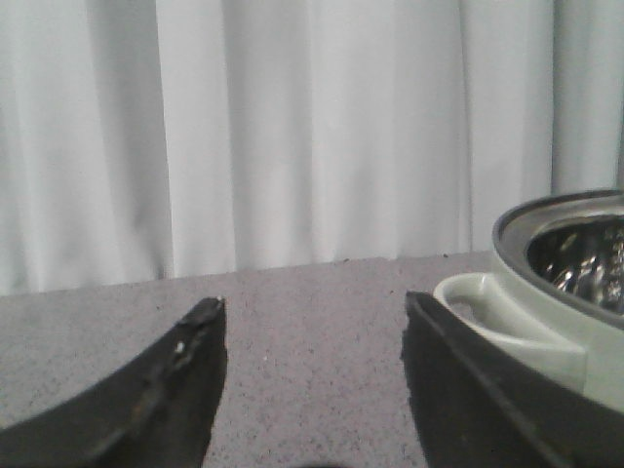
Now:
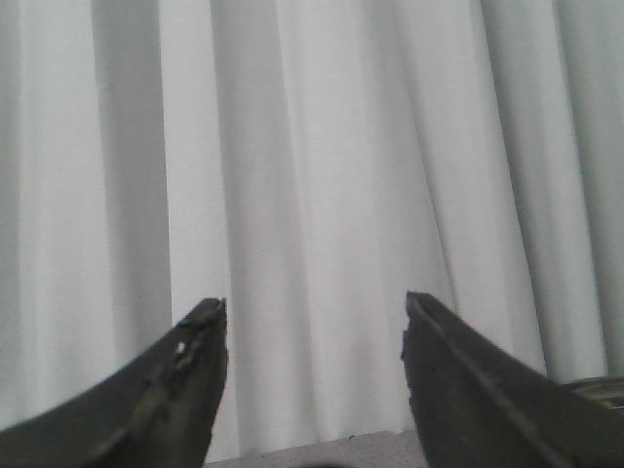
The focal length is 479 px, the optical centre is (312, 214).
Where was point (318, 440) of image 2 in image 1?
[313, 261]
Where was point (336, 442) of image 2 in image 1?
[331, 263]
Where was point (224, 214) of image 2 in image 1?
[222, 14]
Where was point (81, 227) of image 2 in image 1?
[59, 18]
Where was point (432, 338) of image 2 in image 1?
on the gripper
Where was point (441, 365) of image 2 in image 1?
on the gripper
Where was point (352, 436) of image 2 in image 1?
[347, 259]
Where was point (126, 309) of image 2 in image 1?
[115, 116]
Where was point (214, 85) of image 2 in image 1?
out of view
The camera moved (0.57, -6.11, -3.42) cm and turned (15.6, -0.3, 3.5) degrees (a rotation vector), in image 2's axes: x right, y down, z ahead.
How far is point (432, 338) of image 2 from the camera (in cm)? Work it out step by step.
Same point in image 1: it moves with the camera, so can't triangulate
Depth: about 9.2 cm
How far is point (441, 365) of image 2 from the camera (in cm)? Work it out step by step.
Same point in image 1: it moves with the camera, so can't triangulate
Depth: about 8.9 cm
